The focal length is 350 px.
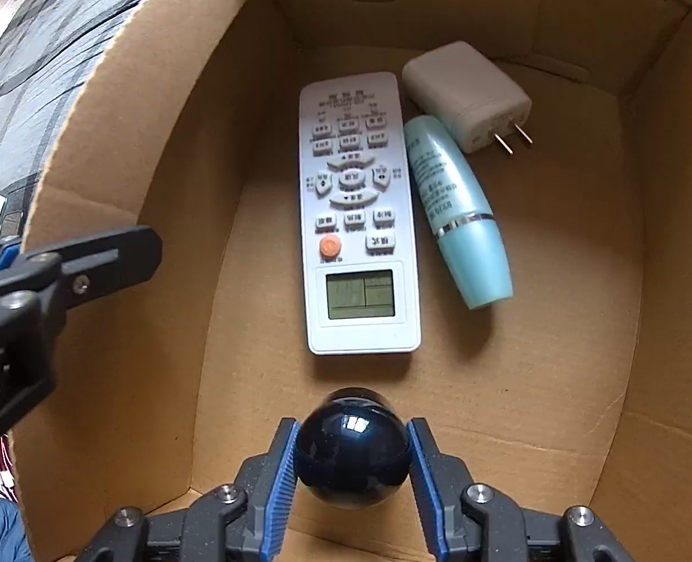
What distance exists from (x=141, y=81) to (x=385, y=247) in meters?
0.113

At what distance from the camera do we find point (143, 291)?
11.9 cm

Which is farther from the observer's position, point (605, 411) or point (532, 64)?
point (532, 64)

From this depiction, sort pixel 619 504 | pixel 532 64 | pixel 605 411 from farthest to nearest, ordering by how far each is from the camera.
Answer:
pixel 532 64
pixel 605 411
pixel 619 504

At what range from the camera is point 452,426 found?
137 millimetres

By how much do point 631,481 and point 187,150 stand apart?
0.229 meters

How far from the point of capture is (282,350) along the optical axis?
159mm

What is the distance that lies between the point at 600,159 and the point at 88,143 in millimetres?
216

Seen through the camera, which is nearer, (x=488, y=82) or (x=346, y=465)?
(x=346, y=465)

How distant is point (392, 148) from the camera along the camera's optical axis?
0.141 metres

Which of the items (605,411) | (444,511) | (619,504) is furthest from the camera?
(605,411)

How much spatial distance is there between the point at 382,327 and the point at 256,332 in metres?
0.065

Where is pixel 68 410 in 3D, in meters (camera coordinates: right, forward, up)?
(-0.096, 0.084, -0.039)

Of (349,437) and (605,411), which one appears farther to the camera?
(605,411)

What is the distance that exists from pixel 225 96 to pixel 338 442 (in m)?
0.151

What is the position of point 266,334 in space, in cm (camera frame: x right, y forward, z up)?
(-3.9, 16.2, -2.5)

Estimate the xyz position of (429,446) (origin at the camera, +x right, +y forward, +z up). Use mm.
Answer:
(25, 92, -48)

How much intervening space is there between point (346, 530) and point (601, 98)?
10.85 inches

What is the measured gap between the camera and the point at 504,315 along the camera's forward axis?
0.139 meters

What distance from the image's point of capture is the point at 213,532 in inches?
2.16

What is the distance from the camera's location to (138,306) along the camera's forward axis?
11.8 centimetres

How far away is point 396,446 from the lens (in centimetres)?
9.5

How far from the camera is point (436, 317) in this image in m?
0.145
